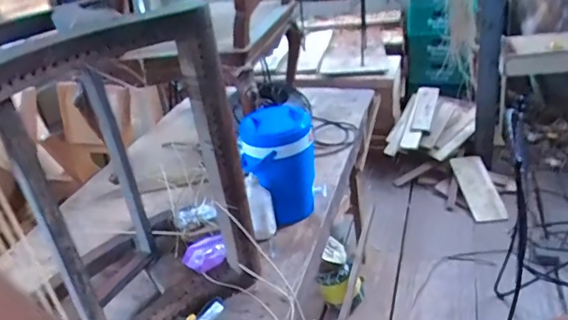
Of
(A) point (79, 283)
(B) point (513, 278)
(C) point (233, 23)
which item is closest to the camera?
(A) point (79, 283)

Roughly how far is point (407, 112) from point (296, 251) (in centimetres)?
143.7

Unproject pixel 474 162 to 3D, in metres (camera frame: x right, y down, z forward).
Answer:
(0.819, 0.012, 2.035)

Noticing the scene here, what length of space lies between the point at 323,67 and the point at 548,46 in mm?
1186

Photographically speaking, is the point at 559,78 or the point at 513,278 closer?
the point at 513,278

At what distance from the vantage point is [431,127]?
2272 millimetres

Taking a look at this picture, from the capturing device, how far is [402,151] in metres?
2.295

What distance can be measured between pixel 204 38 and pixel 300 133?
0.364 meters

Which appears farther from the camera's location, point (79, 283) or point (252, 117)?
point (252, 117)

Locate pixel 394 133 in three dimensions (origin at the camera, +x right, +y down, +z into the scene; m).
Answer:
(0.540, -0.132, 2.321)

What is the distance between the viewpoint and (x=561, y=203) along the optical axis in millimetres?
2020

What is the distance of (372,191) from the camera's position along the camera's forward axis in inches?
83.28

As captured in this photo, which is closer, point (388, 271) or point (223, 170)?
point (223, 170)

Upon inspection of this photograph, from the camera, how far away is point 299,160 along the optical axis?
1.086m

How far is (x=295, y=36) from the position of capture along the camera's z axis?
1.617 m

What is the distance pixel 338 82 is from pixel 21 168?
6.359 ft

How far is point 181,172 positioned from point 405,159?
4.232 feet

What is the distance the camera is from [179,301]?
0.946 meters

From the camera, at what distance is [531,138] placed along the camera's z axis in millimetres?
2505

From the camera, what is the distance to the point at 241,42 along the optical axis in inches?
46.50

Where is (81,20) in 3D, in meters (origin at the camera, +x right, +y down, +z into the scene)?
(-0.316, -0.218, 0.739)

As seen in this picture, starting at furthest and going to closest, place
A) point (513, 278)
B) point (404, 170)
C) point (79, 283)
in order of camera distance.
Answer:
1. point (404, 170)
2. point (513, 278)
3. point (79, 283)

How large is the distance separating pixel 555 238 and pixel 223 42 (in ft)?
4.267
